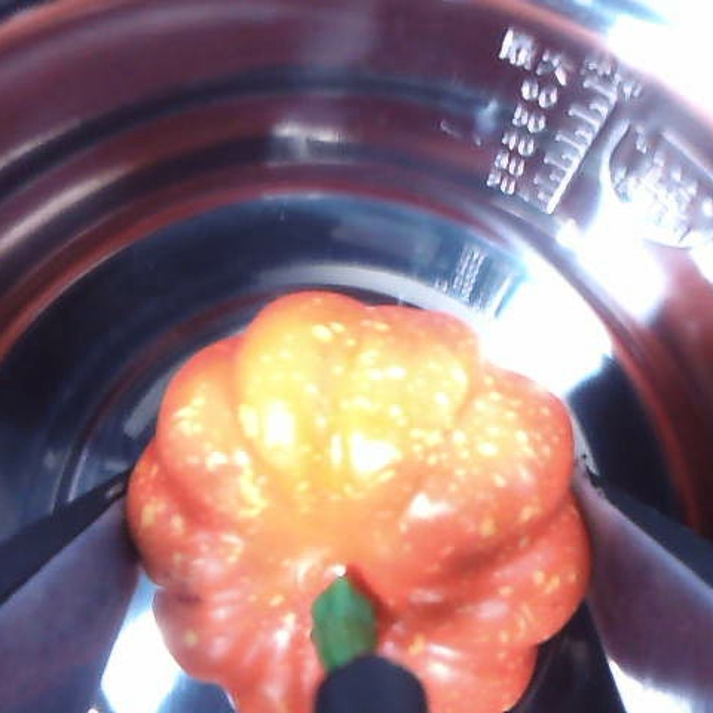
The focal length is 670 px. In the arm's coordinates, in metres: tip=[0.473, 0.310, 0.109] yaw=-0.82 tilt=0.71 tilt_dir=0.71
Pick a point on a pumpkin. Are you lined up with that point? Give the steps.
Pumpkin: pixel (357, 504)
Spot straight below the gripper: (358, 484)
Error right in the picture ≈ -0.002 m
Error up in the picture ≈ -0.008 m
Picture right, in the arm's axes = (cos(yaw), sin(yaw)) = (cos(-0.82), sin(-0.82)) = (0.682, -0.731)
Picture up, in the arm's axes = (-sin(yaw), cos(yaw)) = (0.731, 0.682)
Move = error right × picture right + error up × picture up = -0.002 × (0.682, -0.731) + (-0.008) × (0.731, 0.682) = (-0.007, -0.004) m
Goal = tip + move = (0.473, 0.310) + (-0.007, -0.004) = (0.466, 0.306) m
Distance to move = √((-0.007)² + (-0.004)²) = 0.008 m
Lined up (within 0.02 m)? 0.008 < 0.02, so yes
